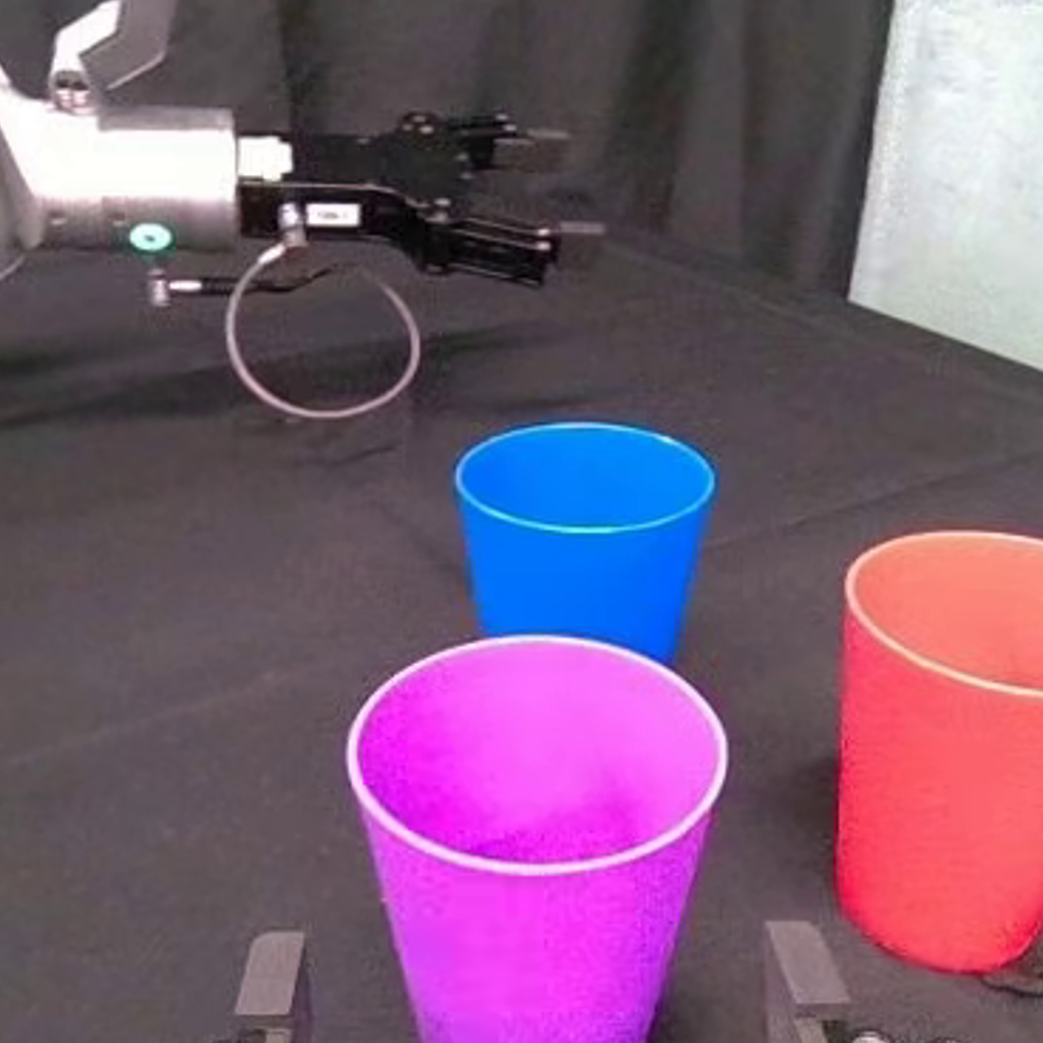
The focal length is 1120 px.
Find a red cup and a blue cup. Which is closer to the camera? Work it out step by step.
Red cup: pixel (959, 817), depth ≈ 21.7 cm
Blue cup: pixel (562, 576), depth ≈ 26.0 cm
Compare the depths: 21.7 < 26.0
Closer to the camera: red cup
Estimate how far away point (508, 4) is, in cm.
85.7
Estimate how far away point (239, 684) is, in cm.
34.8
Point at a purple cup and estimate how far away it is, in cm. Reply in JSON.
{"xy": [539, 775], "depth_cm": 22.7}
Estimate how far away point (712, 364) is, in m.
0.581
